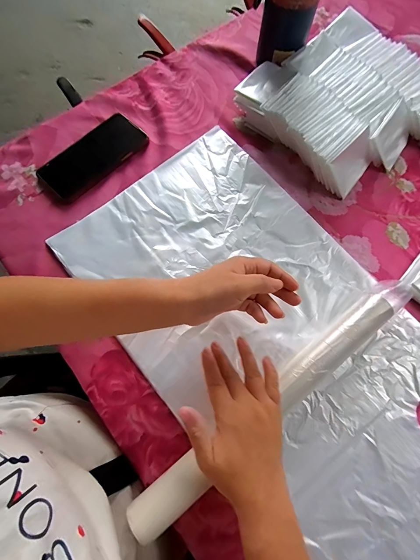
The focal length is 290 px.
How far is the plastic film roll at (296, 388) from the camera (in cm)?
32.8
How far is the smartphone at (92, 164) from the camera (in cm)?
44.4
